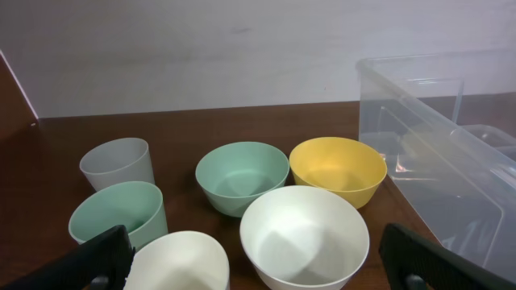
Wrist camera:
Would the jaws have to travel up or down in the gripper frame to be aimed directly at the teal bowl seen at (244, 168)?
For pointing at the teal bowl seen at (244, 168), the required vertical shift in the gripper frame is down.
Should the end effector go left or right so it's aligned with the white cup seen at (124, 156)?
Left.
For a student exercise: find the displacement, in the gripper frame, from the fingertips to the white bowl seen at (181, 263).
Should be 2.8 in to the left, 5.1 in down and 3.8 in forward.
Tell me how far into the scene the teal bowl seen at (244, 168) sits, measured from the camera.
It's 15.5 in away.
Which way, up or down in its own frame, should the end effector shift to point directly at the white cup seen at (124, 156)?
In the gripper's frame, pointing straight at the white cup seen at (124, 156) requires the gripper to move down.
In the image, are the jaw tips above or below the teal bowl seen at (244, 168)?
The jaw tips appear below the teal bowl seen at (244, 168) in the image.
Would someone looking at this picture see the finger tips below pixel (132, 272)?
No.
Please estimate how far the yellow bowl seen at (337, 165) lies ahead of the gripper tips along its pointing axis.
Estimated 10.5 in.
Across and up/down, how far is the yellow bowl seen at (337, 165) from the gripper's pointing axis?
In the tool frame, pointing the fingers straight at the yellow bowl seen at (337, 165) calls for a shift of 4.6 in to the right and 5.0 in down.
